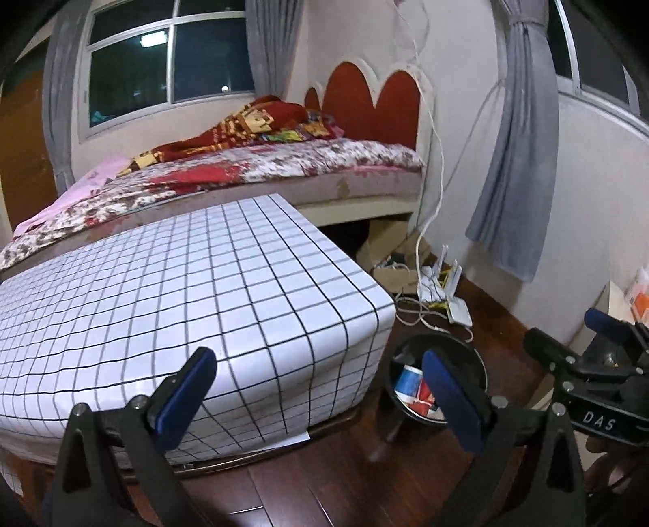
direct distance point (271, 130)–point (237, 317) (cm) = 140.5
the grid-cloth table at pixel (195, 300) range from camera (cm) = 31.7
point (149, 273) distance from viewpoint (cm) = 37.3
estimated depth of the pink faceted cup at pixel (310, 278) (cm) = No pink faceted cup visible.
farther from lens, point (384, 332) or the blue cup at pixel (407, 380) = blue cup at pixel (407, 380)
